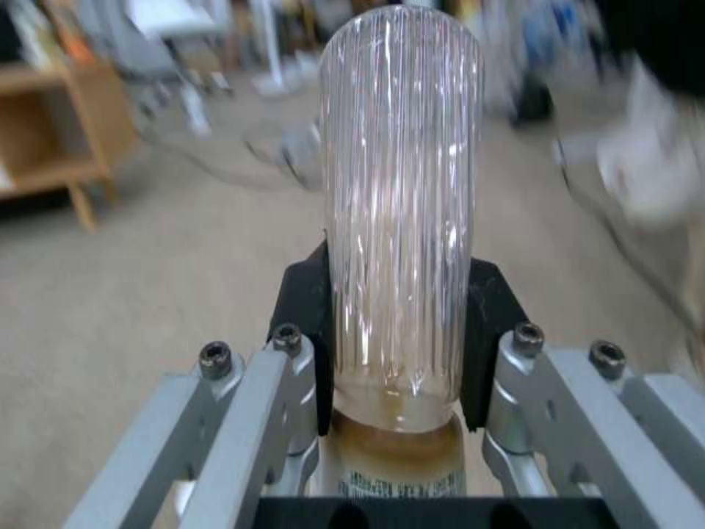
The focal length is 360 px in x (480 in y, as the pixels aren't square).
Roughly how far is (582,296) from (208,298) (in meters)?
0.956

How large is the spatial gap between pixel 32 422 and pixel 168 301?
1.136 ft

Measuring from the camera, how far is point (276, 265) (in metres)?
1.079

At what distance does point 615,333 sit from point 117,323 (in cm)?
119.2

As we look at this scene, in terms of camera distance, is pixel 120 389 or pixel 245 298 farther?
pixel 245 298

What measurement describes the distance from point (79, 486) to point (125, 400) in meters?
0.154

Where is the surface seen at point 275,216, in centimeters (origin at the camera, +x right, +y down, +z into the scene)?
(-29.0, -13.8, 133.1)

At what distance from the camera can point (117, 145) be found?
1.207 metres

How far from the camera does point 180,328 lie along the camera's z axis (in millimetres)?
903

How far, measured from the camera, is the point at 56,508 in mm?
584

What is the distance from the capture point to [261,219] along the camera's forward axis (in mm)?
1321

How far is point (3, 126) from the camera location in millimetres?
1122

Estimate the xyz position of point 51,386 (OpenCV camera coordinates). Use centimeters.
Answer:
(-67.5, 20.2, 79.5)

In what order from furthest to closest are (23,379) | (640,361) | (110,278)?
(110,278), (23,379), (640,361)

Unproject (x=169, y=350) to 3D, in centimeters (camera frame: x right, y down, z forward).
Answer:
(-43.8, 15.0, 84.5)

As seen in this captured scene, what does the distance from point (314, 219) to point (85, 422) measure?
2.574 feet

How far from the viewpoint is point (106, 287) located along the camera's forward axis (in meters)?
1.082

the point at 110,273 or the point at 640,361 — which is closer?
the point at 640,361

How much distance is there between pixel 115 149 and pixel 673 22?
4.740 ft

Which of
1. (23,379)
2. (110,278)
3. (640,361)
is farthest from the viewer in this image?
(110,278)

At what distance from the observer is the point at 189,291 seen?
1023 millimetres

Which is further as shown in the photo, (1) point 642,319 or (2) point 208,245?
(2) point 208,245

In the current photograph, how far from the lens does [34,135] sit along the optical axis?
3.999 ft
